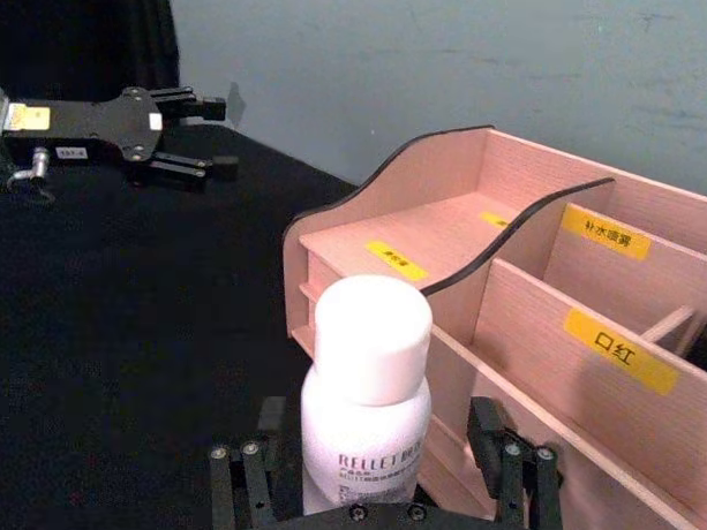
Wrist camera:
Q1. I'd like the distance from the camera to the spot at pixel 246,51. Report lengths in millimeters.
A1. Close to 711 mm.

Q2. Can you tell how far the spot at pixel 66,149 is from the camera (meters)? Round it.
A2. Maybe 0.31 m.

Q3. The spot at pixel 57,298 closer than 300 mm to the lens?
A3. no

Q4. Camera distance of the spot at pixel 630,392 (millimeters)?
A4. 196 mm, roughly.

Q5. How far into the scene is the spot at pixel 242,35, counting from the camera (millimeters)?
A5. Somewhere near 705 mm.

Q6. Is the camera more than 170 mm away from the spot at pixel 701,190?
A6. yes

